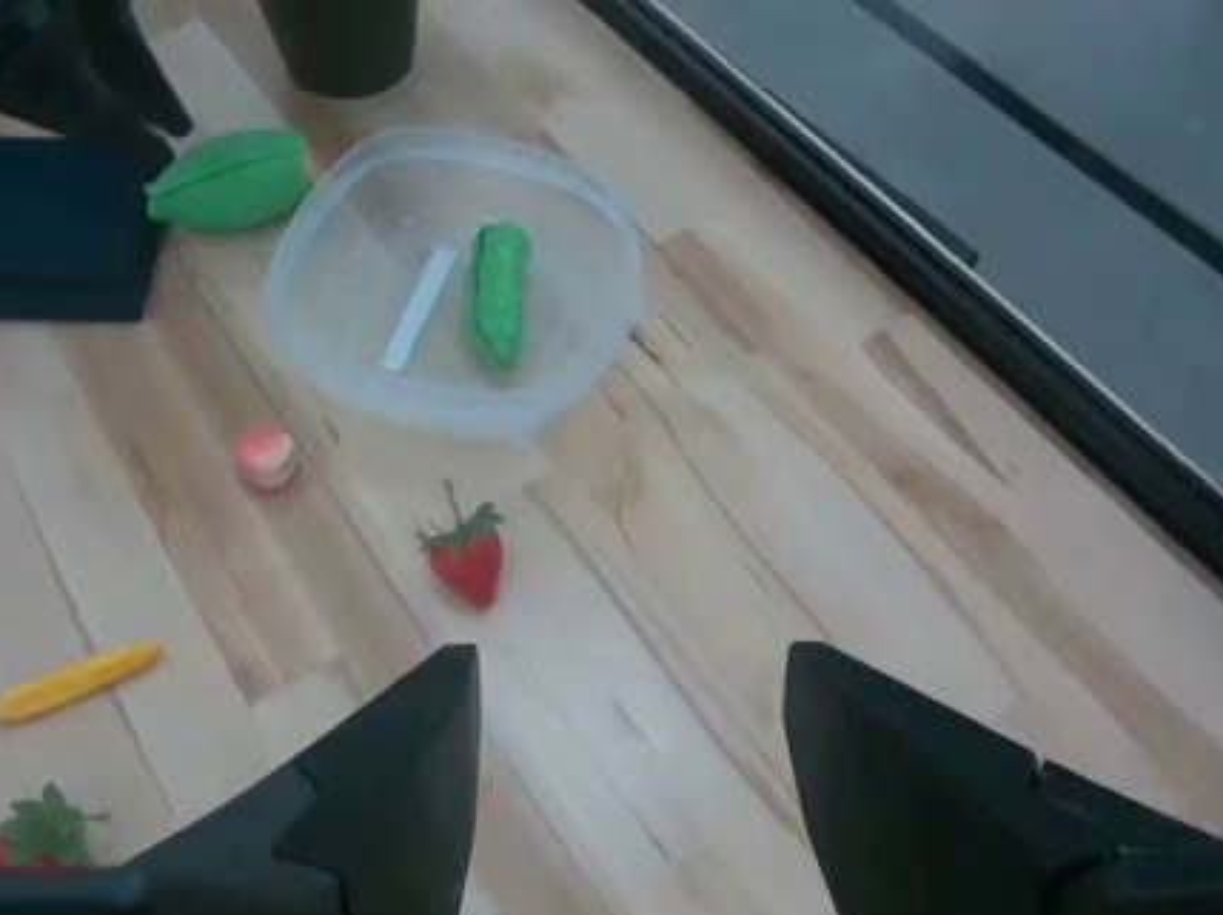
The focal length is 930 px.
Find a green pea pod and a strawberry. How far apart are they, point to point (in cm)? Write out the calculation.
Green pea pod: at (503, 243), depth ≈ 47.6 cm
Strawberry: at (466, 551), depth ≈ 39.8 cm
Offset in the image plane ≈ 15.6 cm
Depth offset = 47.6 - 39.8 = 7.8 cm
Total distance = √(offset in the image plane² + depth offset²) = √(15.6² + 7.8²) = 17.4 cm
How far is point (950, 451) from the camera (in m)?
0.464
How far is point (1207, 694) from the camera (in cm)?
40.6
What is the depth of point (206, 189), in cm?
49.0
